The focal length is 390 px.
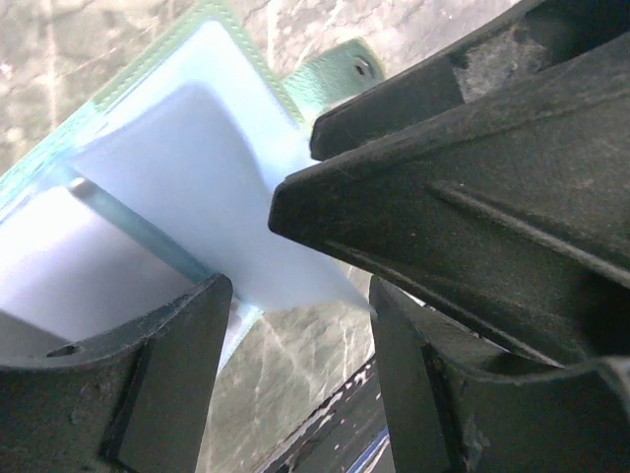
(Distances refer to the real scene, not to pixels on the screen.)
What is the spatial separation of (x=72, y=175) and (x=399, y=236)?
10.3 centimetres

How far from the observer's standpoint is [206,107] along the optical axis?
0.460ft

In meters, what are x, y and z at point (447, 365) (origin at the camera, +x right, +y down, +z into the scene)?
(0.025, 0.024, 0.073)

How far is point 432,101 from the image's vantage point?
0.119m

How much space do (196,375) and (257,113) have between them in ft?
0.335

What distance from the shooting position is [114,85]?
0.123 m

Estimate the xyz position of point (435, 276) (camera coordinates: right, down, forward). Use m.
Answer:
(0.025, 0.008, 0.079)

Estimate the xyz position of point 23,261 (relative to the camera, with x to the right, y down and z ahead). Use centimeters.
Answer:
(-8.7, 0.7, 11.5)

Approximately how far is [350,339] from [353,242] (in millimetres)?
155

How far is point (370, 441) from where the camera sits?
25.2 centimetres

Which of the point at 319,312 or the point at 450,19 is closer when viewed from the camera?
the point at 319,312

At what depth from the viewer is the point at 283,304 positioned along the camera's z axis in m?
0.177

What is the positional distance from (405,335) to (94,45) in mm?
126

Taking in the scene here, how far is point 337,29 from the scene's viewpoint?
0.586ft

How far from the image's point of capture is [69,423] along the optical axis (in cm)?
6.0

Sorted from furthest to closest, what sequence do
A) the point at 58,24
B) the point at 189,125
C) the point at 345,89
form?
the point at 345,89, the point at 189,125, the point at 58,24

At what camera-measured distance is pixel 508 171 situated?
0.065 metres

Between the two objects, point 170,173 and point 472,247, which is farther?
point 170,173

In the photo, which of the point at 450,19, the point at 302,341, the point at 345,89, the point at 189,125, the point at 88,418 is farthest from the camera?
the point at 450,19

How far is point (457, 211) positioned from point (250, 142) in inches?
4.02

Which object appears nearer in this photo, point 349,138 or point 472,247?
point 472,247

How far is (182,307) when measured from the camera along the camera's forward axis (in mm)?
108
